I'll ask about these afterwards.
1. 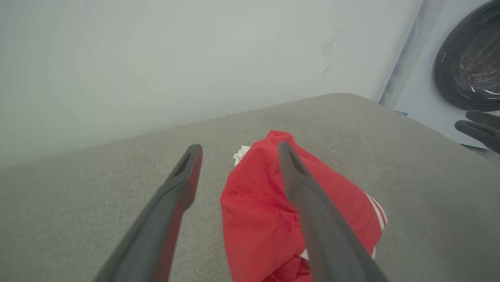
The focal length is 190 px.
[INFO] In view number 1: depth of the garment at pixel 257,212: 21.0 cm.
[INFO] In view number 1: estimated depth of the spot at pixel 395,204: 28.0 cm.
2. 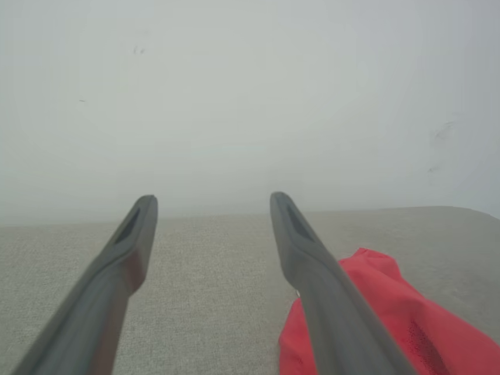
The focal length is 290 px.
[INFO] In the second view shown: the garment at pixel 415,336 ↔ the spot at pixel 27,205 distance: 66.1 cm.
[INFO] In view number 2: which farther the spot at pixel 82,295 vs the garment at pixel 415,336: The garment at pixel 415,336.
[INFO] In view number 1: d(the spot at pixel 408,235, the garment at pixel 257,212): 21.6 cm.
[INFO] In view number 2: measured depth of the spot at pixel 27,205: 54.0 cm.
